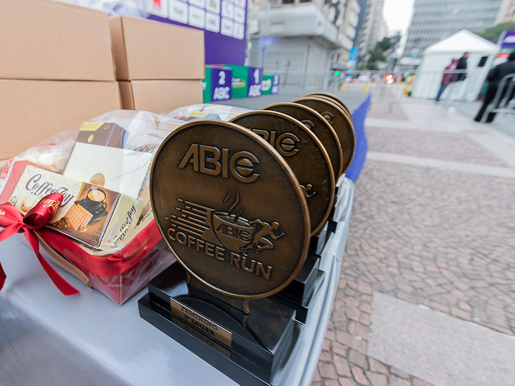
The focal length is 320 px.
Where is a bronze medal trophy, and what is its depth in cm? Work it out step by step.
Pixel: (241, 236)
Opposite edges: (224, 374), (257, 112)
Apparent size = sqrt((257 - 224)^2 + (374 - 112)^2) = 264 px
Physical size: about 26.6 cm
Depth = focal length * physical size / apparent size = 320 * 26.6 / 264 = 32.2 cm
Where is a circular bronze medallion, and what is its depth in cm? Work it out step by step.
Pixel: (230, 209)
Opposite edges: (176, 129), (281, 288)
Apparent size = sqrt((281 - 176)^2 + (288 - 129)^2) = 191 px
Physical size: about 18.0 cm
Depth = focal length * physical size / apparent size = 320 * 18.0 / 191 = 30.2 cm
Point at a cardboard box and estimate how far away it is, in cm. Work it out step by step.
Pixel: (156, 50)
Opposite edges: (111, 41), (203, 58)
Apparent size = sqrt((203 - 111)^2 + (58 - 41)^2) = 94 px
Physical size: about 21.5 cm
Depth = focal length * physical size / apparent size = 320 * 21.5 / 94 = 73.2 cm
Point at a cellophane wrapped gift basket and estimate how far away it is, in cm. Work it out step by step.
Pixel: (88, 203)
Opposite edges: (58, 287), (125, 110)
Apparent size = sqrt((125 - 58)^2 + (287 - 110)^2) = 189 px
Physical size: about 24.7 cm
Depth = focal length * physical size / apparent size = 320 * 24.7 / 189 = 41.8 cm
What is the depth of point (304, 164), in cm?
38.1
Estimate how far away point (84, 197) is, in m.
0.408
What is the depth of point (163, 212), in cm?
35.6
